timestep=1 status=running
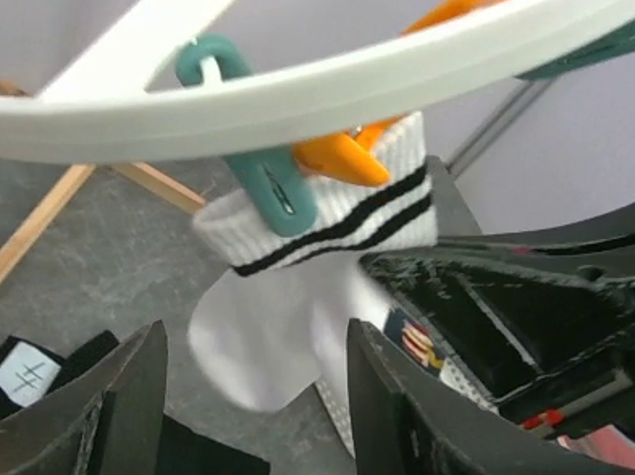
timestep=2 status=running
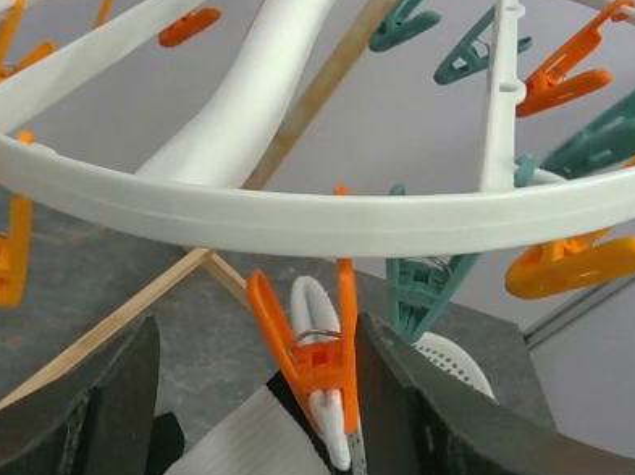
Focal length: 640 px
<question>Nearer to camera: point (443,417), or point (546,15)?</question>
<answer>Point (443,417).</answer>
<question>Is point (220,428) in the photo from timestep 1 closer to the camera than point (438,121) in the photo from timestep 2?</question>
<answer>Yes.</answer>
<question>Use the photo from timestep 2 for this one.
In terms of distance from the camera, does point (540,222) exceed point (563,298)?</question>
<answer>No.</answer>
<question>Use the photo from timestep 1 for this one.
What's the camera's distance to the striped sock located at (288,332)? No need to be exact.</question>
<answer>27 centimeters.</answer>
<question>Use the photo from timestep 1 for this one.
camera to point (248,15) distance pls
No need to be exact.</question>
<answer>75 centimeters.</answer>
